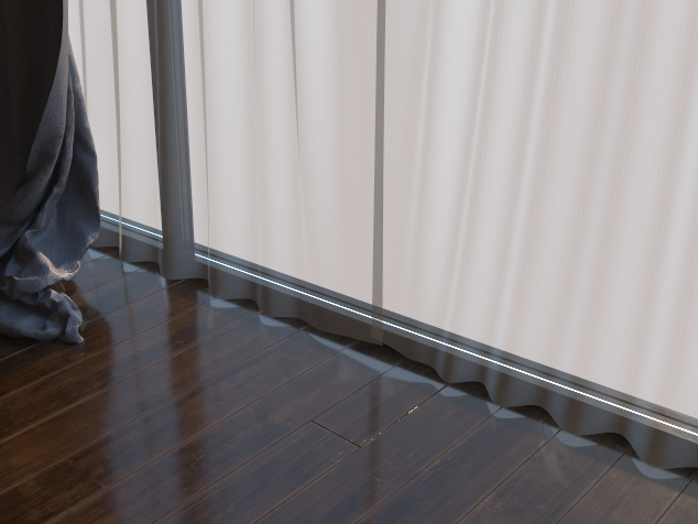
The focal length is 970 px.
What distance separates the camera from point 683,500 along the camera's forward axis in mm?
1742

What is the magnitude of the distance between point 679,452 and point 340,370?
72cm

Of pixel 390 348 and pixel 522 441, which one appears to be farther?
pixel 390 348

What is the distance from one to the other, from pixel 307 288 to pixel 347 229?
8.2 inches

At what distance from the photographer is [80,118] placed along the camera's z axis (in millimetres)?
2403

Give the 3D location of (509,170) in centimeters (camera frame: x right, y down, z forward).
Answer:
(30, -17, 182)

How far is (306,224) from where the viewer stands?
211 centimetres

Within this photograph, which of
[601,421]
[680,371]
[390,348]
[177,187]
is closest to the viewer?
[680,371]

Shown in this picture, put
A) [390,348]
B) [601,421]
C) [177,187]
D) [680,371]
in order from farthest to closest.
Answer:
1. [177,187]
2. [390,348]
3. [601,421]
4. [680,371]

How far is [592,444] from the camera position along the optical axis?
189 cm

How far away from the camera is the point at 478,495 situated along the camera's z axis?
5.73ft

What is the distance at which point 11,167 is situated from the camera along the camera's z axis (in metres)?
2.51

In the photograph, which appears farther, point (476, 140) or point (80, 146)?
point (80, 146)

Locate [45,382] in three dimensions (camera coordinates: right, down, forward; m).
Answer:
(-0.63, 0.25, 2.06)

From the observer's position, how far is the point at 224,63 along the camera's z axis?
2.10 metres

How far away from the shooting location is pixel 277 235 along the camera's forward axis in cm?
220

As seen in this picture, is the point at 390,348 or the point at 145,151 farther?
the point at 145,151

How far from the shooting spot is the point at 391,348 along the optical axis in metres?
2.19

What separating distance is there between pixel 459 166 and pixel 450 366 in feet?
1.40

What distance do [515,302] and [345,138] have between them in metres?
0.49

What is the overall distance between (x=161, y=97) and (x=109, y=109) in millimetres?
251

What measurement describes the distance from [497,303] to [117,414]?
2.59 feet

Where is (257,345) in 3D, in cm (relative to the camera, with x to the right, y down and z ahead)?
(-21, 19, 220)
